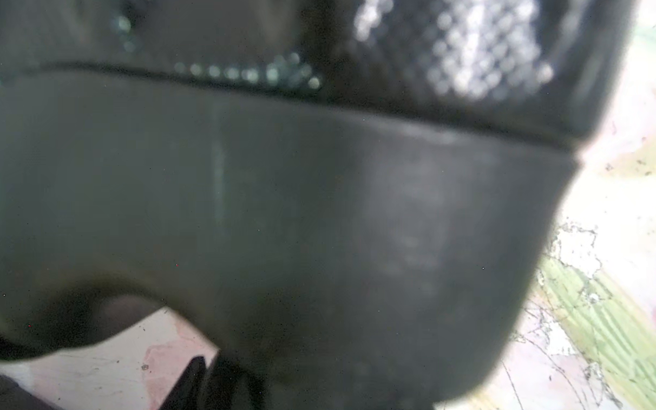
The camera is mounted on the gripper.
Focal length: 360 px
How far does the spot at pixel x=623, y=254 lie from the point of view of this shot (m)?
Around 0.235 m.
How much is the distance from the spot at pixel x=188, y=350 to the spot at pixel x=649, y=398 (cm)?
Around 29.6 cm.
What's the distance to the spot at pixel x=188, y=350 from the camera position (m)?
Around 0.277 m.
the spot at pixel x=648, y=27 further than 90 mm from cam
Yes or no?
Yes.
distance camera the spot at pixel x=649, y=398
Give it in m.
Around 0.241 m.
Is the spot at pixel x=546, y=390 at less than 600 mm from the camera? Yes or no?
Yes.
